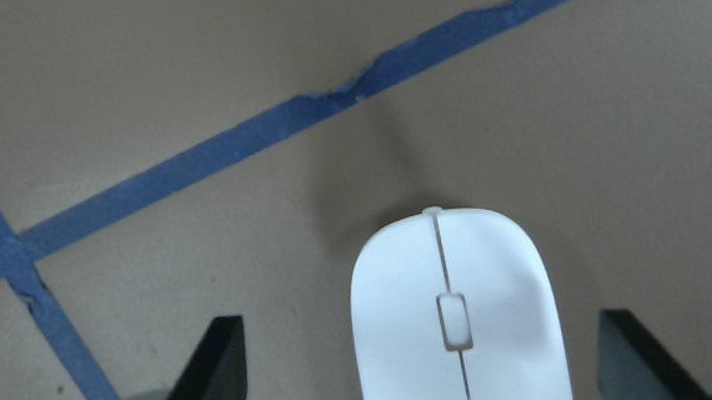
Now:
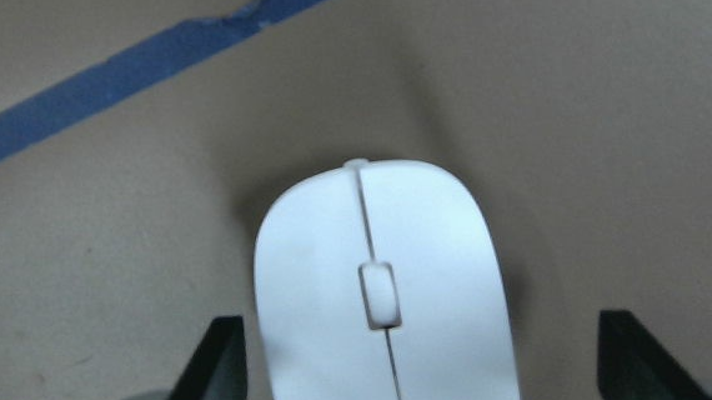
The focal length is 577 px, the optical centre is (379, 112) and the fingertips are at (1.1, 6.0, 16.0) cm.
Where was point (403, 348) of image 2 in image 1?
[473, 366]
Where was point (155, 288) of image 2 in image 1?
[264, 312]
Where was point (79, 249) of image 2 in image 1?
[205, 278]
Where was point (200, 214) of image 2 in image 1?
[304, 250]
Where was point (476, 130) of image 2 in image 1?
[532, 182]
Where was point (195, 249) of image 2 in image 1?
[298, 279]
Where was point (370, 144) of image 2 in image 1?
[443, 192]
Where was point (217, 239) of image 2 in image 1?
[317, 272]
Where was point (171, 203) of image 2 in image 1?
[281, 241]
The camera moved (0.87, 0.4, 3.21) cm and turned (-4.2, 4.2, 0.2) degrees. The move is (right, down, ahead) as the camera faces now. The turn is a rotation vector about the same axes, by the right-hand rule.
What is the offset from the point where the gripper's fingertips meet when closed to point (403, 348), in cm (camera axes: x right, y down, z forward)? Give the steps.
Same point in image 1: (473, 366)
Lens distortion: small
With the camera's turn undone = (473, 366) rotated by (4.2, -4.2, -0.2) degrees = (429, 315)
Disparity in y = 315 - 348 = -33 px
Pixels from centre = 315 - 112 = 203 px
Depth = (focal length * move down - pixels from centre * move ahead) / disparity = (577 * 0.4 - 203 * 3.21) / (-33) = (230.8 - 651.63) / (-33) = -420.83 / (-33) = 12.8 cm
Right of the camera = (x - centre x) * depth / focal length = (403 - 379) * 12.8 / 577 = 0.5 cm
Down from the camera = (y - centre y) * depth / focal length = (348 - 112) * 12.8 / 577 = 5.2 cm
From the fingertips = (right, down, depth) - fingertips = (0.5, 5.2, 12.8) - (1.1, 6.0, 16.0) = (-0.6, -0.8, -3.2) cm
Between the fingers? maybe
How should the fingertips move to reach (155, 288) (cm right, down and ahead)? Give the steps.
Same point in image 1: (264, 312)
Lens distortion: small
With the camera's turn undone = (264, 312) rotated by (4.2, -4.2, -0.2) degrees = (223, 269)
Disparity in x = 223 - 155 = 68 px
Pixels from centre = 223 - 379 = -156 px
Depth = (focal length * move right - pixels from centre * move ahead) / disparity = (577 * 0.87 - (-156) * 3.21) / 68 = (501.99 - (-500.76)) / 68 = 1002.75 / 68 = 14.7 cm
Right of the camera = (x - centre x) * depth / focal length = (155 - 379) * 14.7 / 577 = -5.7 cm
Down from the camera = (y - centre y) * depth / focal length = (288 - 112) * 14.7 / 577 = 4.5 cm
From the fingertips = (right, down, depth) - fingertips = (-5.7, 4.5, 14.7) - (1.1, 6.0, 16.0) = (-6.8, -1.5, -1.3) cm
Between the fingers? no
